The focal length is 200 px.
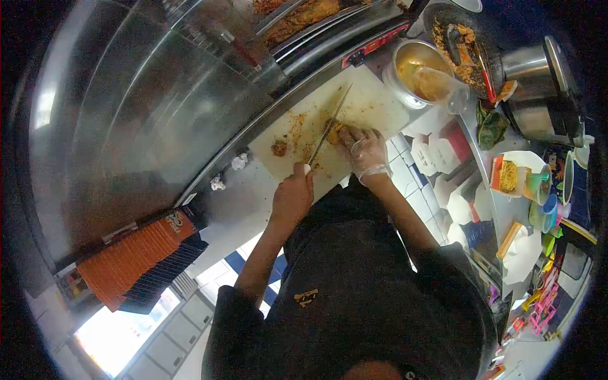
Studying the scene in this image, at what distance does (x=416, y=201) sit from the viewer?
137.6 centimetres

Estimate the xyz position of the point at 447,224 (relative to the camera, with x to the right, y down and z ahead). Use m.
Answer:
(1.097, 0.270, 1.190)

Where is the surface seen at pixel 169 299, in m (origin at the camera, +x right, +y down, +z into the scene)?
(-1.367, 1.112, 1.368)

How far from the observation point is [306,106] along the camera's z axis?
0.48 m

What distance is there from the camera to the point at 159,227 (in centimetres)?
40.7

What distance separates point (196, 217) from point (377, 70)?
2.319 feet

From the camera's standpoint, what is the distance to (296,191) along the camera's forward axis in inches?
15.83

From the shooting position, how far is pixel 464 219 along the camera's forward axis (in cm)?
92.8

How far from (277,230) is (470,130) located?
25.29 inches

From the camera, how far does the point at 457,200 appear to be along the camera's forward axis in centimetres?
92.0

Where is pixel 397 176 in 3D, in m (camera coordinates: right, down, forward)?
(0.690, -0.089, 1.345)

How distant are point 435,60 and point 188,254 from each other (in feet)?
2.68

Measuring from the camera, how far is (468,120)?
0.43 metres

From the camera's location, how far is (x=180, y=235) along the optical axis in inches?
17.93

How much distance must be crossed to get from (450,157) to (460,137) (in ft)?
0.51

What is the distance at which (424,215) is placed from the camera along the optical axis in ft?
4.53

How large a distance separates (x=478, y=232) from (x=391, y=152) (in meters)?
0.88
